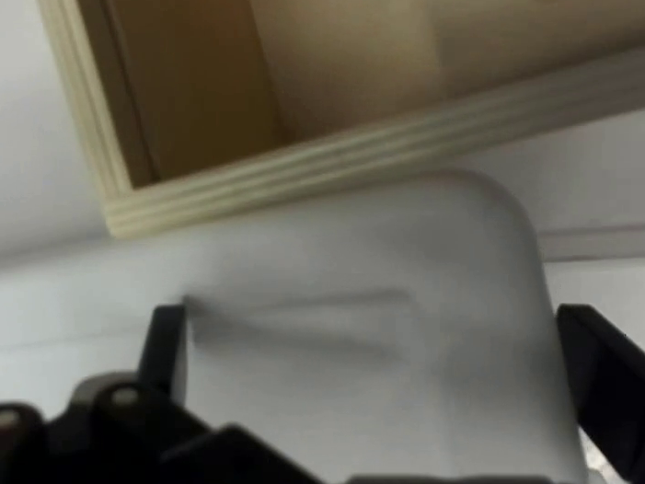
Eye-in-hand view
* **the lid at (x=345, y=407) observed depth (mm):** 155
* **the point at (x=423, y=8) observed depth (mm):** 245
* **the point at (x=441, y=83) observed depth (mm):** 248
